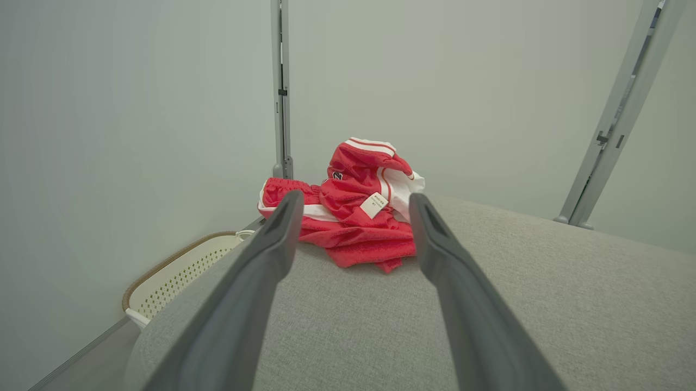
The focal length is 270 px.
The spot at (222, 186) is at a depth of 74 cm.
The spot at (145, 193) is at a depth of 54 cm.
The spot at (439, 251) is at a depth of 8 cm.
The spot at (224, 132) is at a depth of 71 cm.
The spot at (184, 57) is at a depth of 56 cm.
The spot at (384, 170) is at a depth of 37 cm.
